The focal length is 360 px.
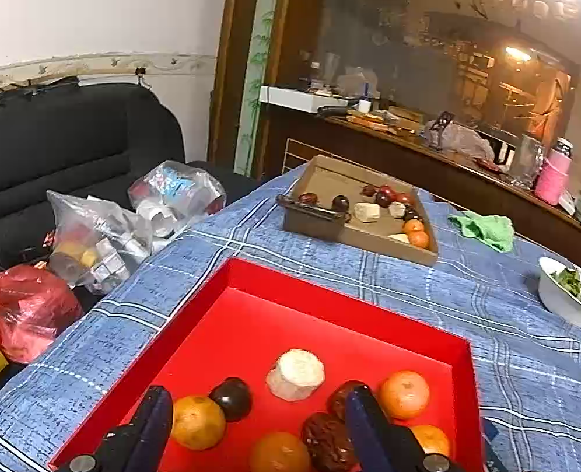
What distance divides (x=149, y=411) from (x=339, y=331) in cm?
23.6

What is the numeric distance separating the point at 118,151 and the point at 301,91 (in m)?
0.621

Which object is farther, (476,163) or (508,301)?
(476,163)

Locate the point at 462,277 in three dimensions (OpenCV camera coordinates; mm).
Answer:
(244, 50, 465)

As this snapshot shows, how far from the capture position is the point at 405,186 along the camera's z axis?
26.57 inches

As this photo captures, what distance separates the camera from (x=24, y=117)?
0.776 metres

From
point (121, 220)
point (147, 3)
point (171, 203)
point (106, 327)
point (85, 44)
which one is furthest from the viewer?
point (147, 3)

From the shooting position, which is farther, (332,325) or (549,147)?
(549,147)

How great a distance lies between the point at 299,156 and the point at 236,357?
40.44 inches

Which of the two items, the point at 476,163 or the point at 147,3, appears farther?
the point at 147,3

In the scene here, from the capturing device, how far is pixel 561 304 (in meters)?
0.413

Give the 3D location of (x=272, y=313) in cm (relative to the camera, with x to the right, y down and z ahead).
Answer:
(-1.5, 6.8, 30.9)

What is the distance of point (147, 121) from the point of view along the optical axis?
1121 millimetres

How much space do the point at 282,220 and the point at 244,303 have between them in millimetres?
174

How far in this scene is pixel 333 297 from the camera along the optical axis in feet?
1.004

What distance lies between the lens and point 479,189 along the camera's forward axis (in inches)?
34.74

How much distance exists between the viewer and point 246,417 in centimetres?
20.8

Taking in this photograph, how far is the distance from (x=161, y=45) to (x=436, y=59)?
41.32 inches

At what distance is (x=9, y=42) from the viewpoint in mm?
759

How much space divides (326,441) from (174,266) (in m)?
0.226

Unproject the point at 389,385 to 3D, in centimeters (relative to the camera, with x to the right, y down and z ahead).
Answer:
(7.2, 10.2, 23.0)

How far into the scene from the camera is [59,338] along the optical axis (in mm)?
231

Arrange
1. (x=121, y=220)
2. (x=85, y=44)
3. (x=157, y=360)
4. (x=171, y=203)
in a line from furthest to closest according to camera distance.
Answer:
(x=85, y=44) → (x=171, y=203) → (x=121, y=220) → (x=157, y=360)
